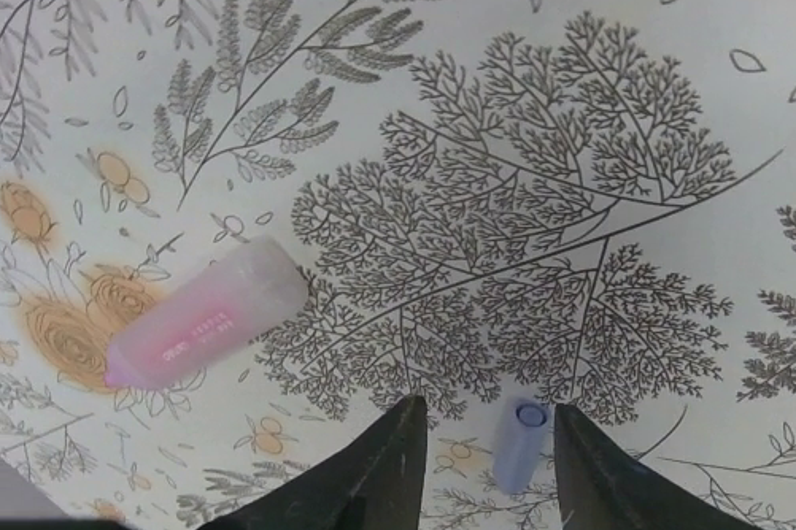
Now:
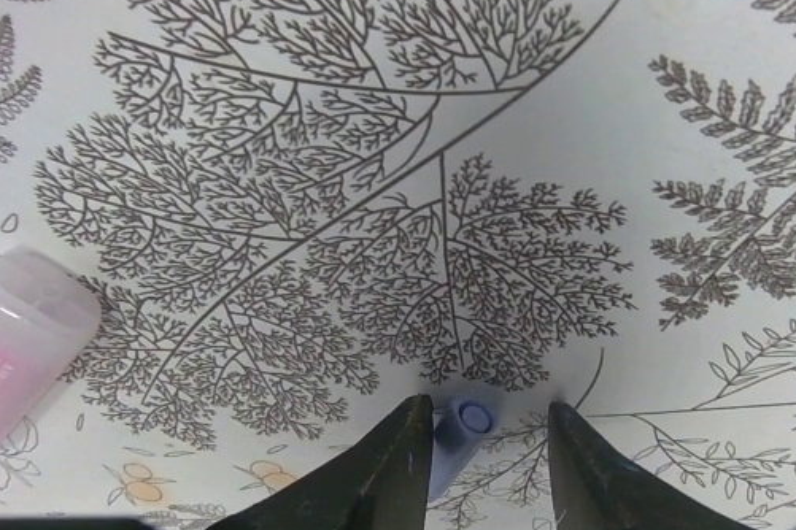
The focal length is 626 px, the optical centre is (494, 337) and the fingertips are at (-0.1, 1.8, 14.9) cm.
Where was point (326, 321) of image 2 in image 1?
[475, 339]
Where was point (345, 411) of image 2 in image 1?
[463, 412]
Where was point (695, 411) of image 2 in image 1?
[748, 472]
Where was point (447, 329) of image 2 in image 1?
[568, 365]
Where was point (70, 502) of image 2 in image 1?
[203, 439]
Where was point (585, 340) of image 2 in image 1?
[674, 396]
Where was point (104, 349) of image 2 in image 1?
[290, 323]
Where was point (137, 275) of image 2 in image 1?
[342, 274]
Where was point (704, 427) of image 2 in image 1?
[752, 487]
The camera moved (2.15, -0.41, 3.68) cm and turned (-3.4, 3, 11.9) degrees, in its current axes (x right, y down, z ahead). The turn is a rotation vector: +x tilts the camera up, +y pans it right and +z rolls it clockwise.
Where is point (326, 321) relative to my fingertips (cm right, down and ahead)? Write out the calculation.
Same point in image 1: (475, 339)
Lens distortion: small
With the camera's turn undone = (475, 339) rotated by (3.4, -3, -11.9) degrees = (439, 309)
Parallax in x = 439 − 326 = 113 px
Pixels from centre = 439 − 494 = -55 px
Depth = (focal length × move right − pixels from centre × move ahead) / parallax = (626 × 2.15 − (-55) × 3.68) / 113 = (1345.9 − (-202.4)) / 113 = 1548.3 / 113 = 13.7 cm
Right of the camera = (x − centre x) × depth / focal length = (326 − 494) × 13.7 / 626 = -3.7 cm
Down from the camera = (y − centre y) × depth / focal length = (321 − 337) × 13.7 / 626 = -0.4 cm
Offset = (right, down, depth) − fingertips = (-3.7, -0.4, 13.7) − (-0.1, 1.8, 14.9) = (-3.6, -2.2, -1.2) cm
Is that point where the fingertips would close? no
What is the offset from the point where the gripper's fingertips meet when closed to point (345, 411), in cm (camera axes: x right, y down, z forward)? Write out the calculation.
Same point in image 1: (463, 412)
Lens distortion: small
With the camera's turn undone = (463, 412) rotated by (3.4, -3, -11.9) degrees = (443, 383)
Parallax in x = 443 − 345 = 98 px
Pixels from centre = 443 − 494 = -51 px
Depth = (focal length × move right − pixels from centre × move ahead) / parallax = (626 × 2.15 − (-51) × 3.68) / 98 = (1345.9 − (-187.68)) / 98 = 1533.58 / 98 = 15.6 cm
Right of the camera = (x − centre x) × depth / focal length = (345 − 494) × 15.6 / 626 = -3.7 cm
Down from the camera = (y − centre y) × depth / focal length = (411 − 337) × 15.6 / 626 = 1.8 cm
Offset = (right, down, depth) − fingertips = (-3.7, 1.8, 15.6) − (-0.1, 1.8, 14.9) = (-3.6, 0.0, 0.7) cm
Is that point where the fingertips would close? maybe
